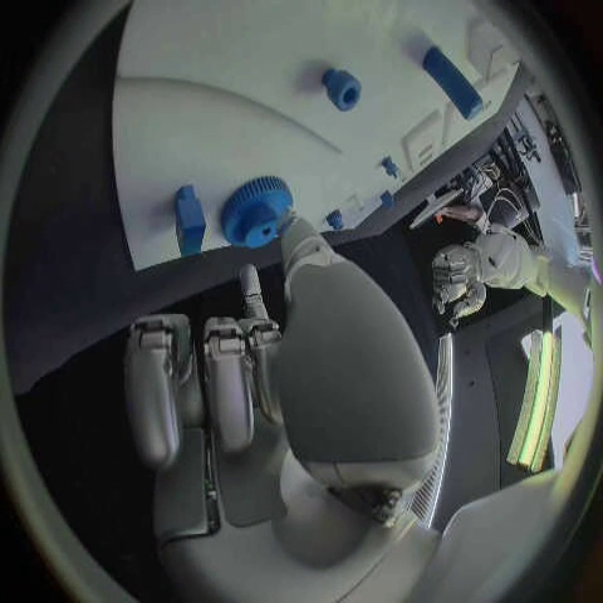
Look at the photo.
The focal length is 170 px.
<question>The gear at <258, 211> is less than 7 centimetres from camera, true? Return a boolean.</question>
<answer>False</answer>
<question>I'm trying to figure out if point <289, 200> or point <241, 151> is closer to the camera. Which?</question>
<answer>Point <241, 151></answer>
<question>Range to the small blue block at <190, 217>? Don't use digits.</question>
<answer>Seven centimetres</answer>
